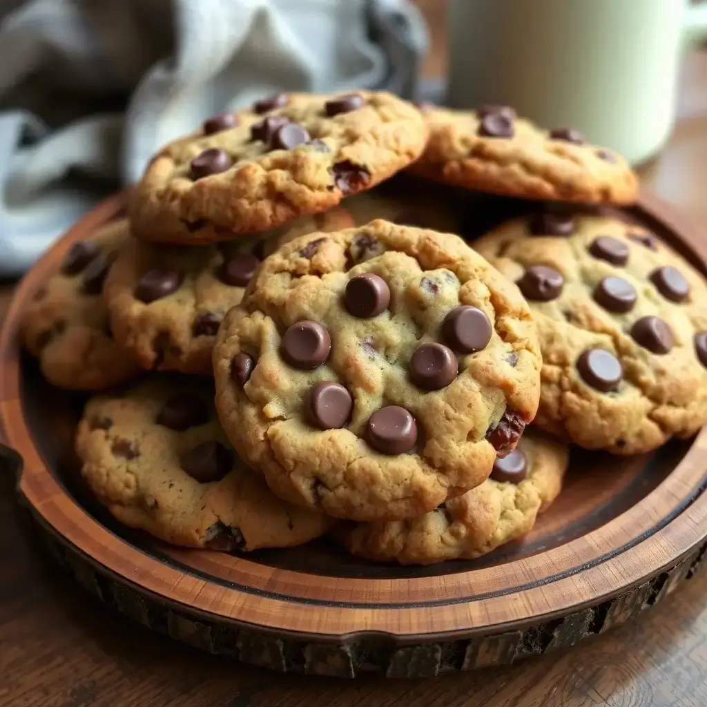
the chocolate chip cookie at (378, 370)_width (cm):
7.6
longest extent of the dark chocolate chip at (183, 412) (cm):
1.4
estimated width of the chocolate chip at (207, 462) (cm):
1.3
